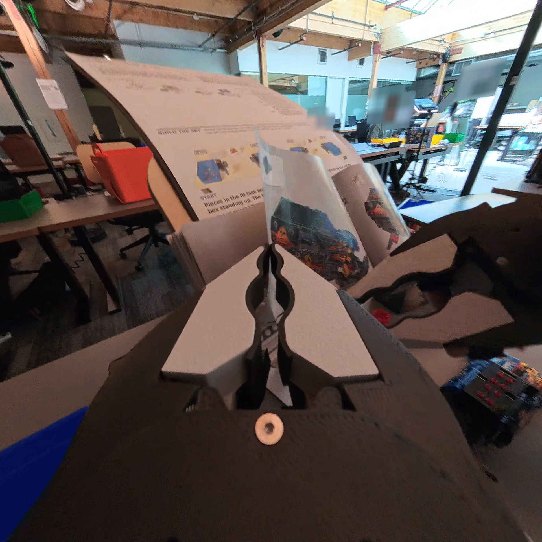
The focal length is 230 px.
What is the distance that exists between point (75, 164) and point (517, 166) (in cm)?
635.5

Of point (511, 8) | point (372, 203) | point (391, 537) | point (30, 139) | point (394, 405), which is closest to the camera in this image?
point (391, 537)

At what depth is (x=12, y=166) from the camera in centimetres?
273.0

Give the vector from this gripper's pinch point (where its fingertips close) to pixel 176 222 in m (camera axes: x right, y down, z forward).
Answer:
(-0.077, -0.025, 0.034)

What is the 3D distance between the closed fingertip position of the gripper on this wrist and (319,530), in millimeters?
129

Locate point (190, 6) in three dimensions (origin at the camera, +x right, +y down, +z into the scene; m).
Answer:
(-1.555, -5.125, 4.403)

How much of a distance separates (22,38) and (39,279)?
16.185 feet

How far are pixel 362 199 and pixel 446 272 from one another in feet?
0.422

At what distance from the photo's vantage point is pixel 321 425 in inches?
1.95

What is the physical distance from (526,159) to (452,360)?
5497 millimetres

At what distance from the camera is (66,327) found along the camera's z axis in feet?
4.911

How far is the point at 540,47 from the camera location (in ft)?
12.999

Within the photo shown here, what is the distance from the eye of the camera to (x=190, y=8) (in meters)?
4.419

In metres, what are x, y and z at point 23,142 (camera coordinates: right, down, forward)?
(-2.843, -1.471, 2.613)

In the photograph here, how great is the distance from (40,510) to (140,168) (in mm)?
1637

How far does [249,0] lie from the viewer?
4590 millimetres

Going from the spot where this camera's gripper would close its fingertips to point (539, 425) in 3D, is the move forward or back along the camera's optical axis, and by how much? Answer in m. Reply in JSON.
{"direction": "forward", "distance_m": 0.134}

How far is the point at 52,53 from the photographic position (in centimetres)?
471.3

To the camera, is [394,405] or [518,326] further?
[518,326]

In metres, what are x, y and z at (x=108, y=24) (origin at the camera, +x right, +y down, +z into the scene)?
(-3.258, -4.942, 4.552)

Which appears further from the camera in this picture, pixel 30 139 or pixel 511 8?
pixel 511 8

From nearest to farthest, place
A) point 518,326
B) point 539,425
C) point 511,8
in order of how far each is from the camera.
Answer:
point 518,326 < point 539,425 < point 511,8

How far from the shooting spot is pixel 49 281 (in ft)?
5.335

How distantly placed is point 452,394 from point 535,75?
6.925 m

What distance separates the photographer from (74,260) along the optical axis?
7.371 feet

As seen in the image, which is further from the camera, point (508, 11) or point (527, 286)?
point (508, 11)

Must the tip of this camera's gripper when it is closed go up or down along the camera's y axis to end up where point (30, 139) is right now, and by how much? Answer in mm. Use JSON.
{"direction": "up", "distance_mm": 1513}
